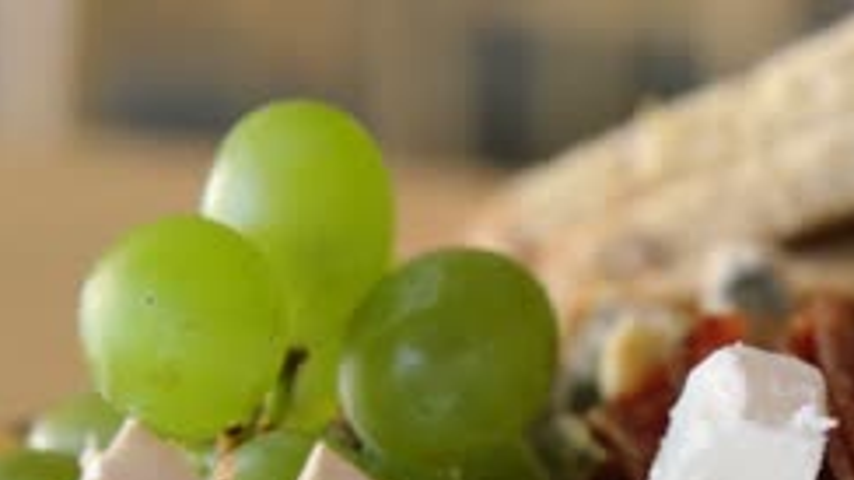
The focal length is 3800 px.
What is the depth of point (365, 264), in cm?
43.3
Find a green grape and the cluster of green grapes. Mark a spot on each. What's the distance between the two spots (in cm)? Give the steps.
Green grape: pixel (309, 208), depth ≈ 42.8 cm
Cluster of green grapes: pixel (292, 355), depth ≈ 43.4 cm
Gap across the image ≈ 1.7 cm
Depth gap = 43.4 - 42.8 = 0.6 cm
Total distance = sqrt(gap across the image^2 + depth gap^2) = sqrt(1.7^2 + 0.6^2) = 1.8 cm
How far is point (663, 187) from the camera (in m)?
0.556
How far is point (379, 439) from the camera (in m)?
0.426
